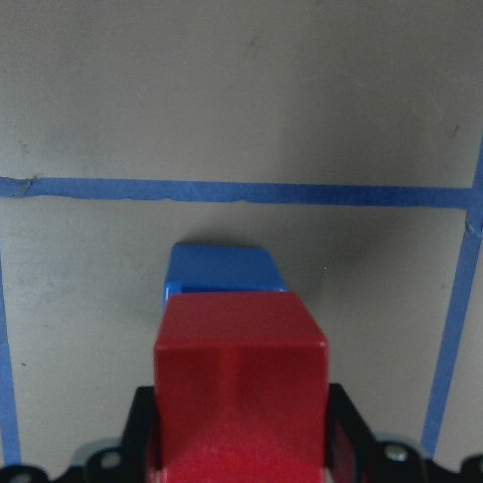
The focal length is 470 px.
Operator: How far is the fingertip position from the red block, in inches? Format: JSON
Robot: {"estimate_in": 1.3}
